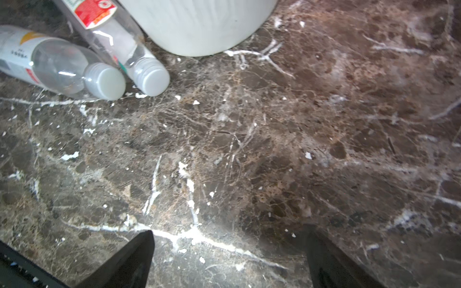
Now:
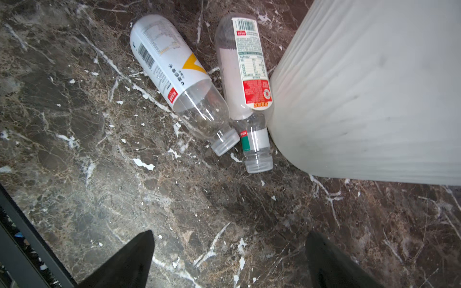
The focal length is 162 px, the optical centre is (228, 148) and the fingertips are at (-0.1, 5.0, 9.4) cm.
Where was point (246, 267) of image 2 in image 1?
[198, 186]
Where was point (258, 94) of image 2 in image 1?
[93, 10]
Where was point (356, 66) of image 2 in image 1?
out of view
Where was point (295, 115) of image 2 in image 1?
out of view
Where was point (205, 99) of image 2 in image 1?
[55, 56]
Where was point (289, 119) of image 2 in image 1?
out of view
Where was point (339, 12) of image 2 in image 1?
out of view
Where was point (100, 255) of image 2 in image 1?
[66, 248]
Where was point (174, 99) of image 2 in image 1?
[35, 78]
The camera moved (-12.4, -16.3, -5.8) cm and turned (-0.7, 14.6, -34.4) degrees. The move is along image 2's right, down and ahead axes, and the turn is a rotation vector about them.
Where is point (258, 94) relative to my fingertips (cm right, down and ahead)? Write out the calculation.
In image 1: (93, 10)
Lens distortion: small
With the camera's turn undone = (93, 10) rotated by (0.7, -14.6, 34.4) degrees = (145, -99)
Parallax in y = -99 − 94 = -193 px
Pixels from centre = -99 − 148 = -247 px
Depth = (focal length × move down − pixels from centre × move ahead) ÷ parallax = (162 × (-16.3) − (-247) × (-5.8)) ÷ (-193) = (-2640.6 − 1432.6) ÷ (-193) = -4073.2 ÷ (-193) = 21.1 cm
Right of the camera ≈ 3.9 cm
Down from the camera ≈ -6.6 cm
Offset = (right, down, depth) − fingertips = (3.9, -6.6, 21.1) − (-0.1, 5.0, 9.4) = (4.0, -11.6, 11.7) cm
Would the fingertips close on that exact spot? no
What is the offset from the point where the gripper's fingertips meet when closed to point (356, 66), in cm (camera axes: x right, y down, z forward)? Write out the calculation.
In image 1: out of view, so can't triangulate
Depth by eye ≈ 11.0 cm
Right of the camera ≈ 8.7 cm
Down from the camera ≈ -5.3 cm
Offset = (right, down, depth) − fingertips = (8.7, -5.3, 11.0) − (-0.1, 5.0, 9.4) = (8.8, -10.3, 1.6) cm
Would the fingertips close on that exact spot? no
